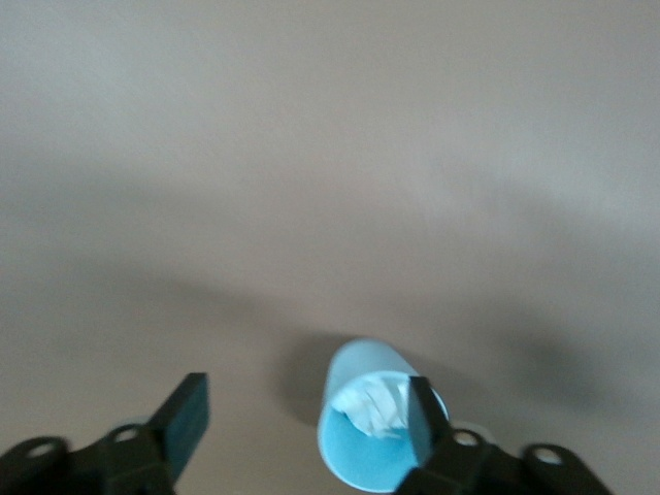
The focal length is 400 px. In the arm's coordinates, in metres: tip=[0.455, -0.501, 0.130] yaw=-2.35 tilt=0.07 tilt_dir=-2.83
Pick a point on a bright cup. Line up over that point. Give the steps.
Bright cup: pixel (374, 464)
Where the gripper would land: (308, 312)
Error right in the picture ≈ 0.038 m
Error up in the picture ≈ -0.075 m
Picture right, in the arm's axes = (cos(yaw), sin(yaw)) = (cos(-2.35), sin(-2.35)) = (-0.703, -0.711)
Picture up, in the arm's axes = (-sin(yaw), cos(yaw)) = (0.711, -0.703)
Move = error right × picture right + error up × picture up = 0.038 × (-0.703, -0.711) + (-0.075) × (0.711, -0.703) = (-0.080, 0.026) m
Goal = tip + move = (0.455, -0.501) + (-0.080, 0.026) = (0.375, -0.475) m
Length of the move = √((-0.080)² + 0.026²) = 0.084 m
Already lined up (within 0.02 m)? 0.084 ≥ 0.02, so no
